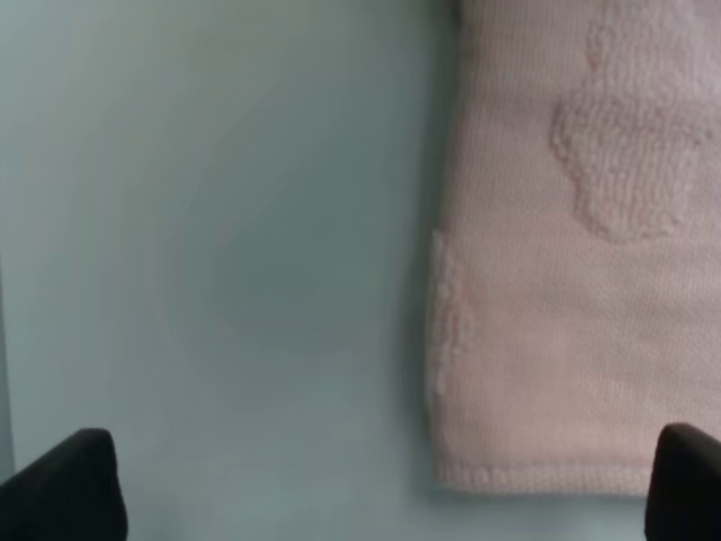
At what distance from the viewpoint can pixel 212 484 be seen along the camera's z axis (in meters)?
0.168

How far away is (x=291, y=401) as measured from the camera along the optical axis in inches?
6.34

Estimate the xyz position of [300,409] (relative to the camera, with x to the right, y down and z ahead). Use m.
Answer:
(-0.015, 0.032, 0.161)

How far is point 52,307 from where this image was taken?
0.159 m

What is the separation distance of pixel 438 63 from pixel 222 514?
11.7cm

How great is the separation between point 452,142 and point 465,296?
3.3cm

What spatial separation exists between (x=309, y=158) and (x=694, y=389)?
0.324ft

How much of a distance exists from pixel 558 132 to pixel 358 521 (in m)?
0.102

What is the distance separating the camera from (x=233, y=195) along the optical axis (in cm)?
15.0

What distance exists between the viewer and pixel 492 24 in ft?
0.447

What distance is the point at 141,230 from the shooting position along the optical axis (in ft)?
0.502

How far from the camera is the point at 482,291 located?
147 mm

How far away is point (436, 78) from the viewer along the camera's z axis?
0.142 metres

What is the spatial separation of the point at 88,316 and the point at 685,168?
5.26 inches

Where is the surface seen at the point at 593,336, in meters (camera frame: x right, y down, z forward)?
(0.050, 0.014, 0.151)

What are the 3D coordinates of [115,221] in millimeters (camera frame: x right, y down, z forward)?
(-55, -12, 153)

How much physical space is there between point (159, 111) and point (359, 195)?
46 millimetres

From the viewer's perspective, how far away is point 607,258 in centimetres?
14.6
